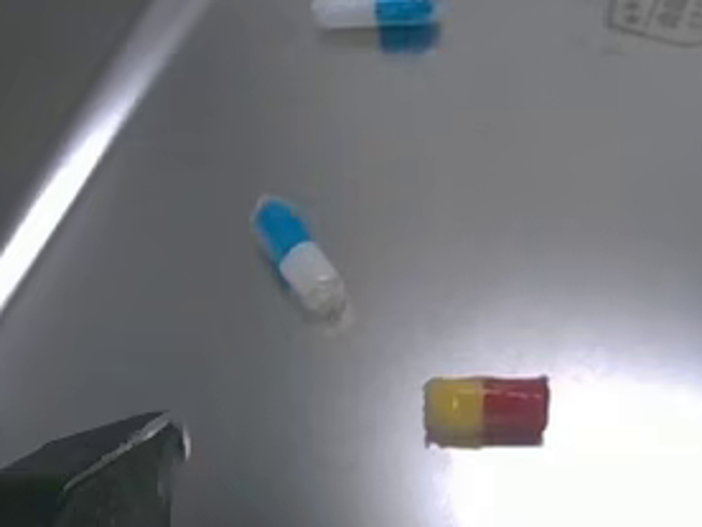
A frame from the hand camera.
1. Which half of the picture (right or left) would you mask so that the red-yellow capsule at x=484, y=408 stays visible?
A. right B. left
B. left
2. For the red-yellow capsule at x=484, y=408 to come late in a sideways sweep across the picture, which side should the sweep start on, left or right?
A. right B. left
B. left
